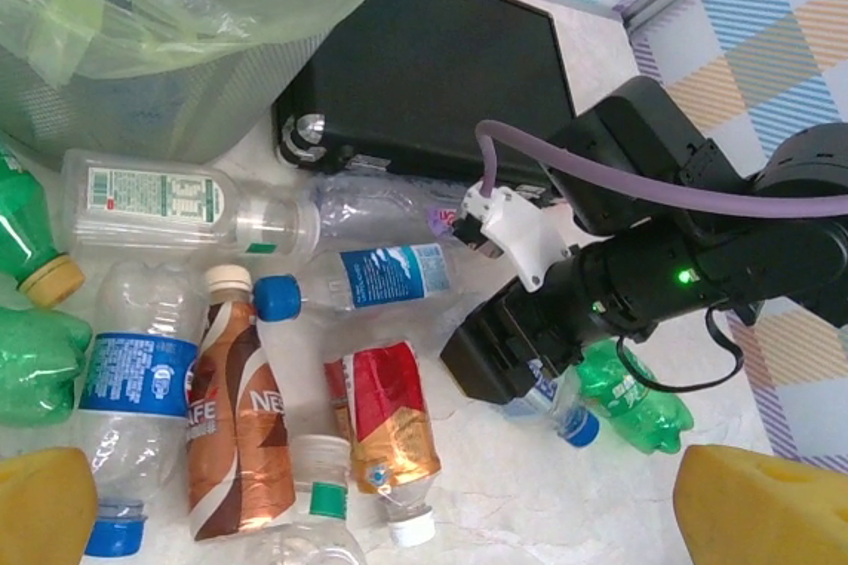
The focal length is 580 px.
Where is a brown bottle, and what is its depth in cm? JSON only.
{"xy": [240, 460], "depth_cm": 31.7}
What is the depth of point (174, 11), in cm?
20.4
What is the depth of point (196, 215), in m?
0.352
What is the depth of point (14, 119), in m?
0.329
